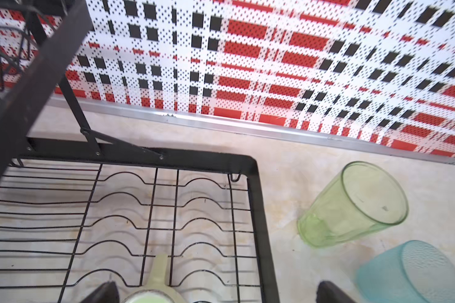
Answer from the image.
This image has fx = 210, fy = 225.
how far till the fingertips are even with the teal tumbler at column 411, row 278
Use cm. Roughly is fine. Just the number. 11
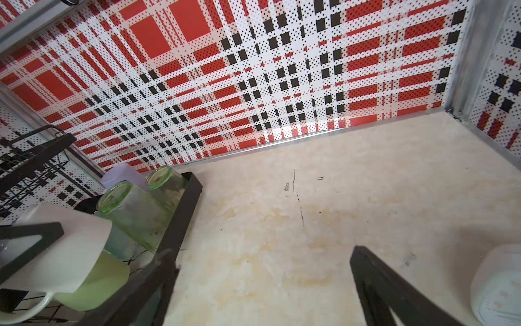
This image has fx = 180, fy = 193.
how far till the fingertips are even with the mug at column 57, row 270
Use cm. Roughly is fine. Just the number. 7
